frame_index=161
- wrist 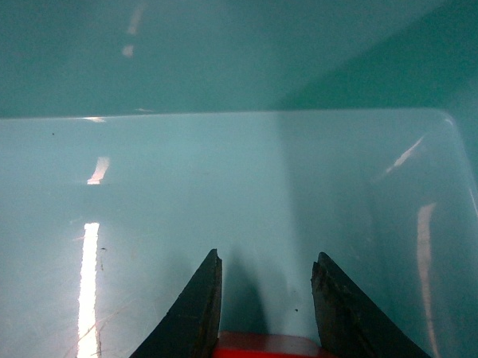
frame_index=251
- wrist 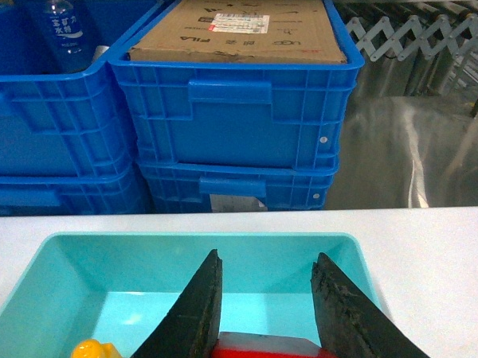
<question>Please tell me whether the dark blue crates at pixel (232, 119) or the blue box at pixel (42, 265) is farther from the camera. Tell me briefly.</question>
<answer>The farther one is the dark blue crates.</answer>
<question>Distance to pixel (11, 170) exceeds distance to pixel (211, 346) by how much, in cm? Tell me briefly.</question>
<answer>My estimate is 38.5 centimeters.</answer>
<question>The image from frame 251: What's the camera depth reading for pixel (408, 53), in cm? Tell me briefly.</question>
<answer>Around 118.7 centimeters.</answer>
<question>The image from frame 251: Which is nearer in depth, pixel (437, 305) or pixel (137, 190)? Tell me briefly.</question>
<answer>Pixel (437, 305) sits closer.</answer>
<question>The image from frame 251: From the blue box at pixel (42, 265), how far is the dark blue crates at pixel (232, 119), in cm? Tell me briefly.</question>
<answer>It comes to 27.7 centimeters.</answer>
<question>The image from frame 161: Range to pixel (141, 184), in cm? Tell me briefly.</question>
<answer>About 12.4 centimeters.</answer>
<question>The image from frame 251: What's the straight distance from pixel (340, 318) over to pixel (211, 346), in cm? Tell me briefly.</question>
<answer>Approximately 3.4 centimeters.</answer>
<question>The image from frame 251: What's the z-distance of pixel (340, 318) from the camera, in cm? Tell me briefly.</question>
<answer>About 7.6 centimeters.</answer>
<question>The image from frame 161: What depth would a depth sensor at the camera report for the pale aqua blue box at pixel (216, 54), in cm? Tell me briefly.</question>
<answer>About 10.8 centimeters from the camera.</answer>
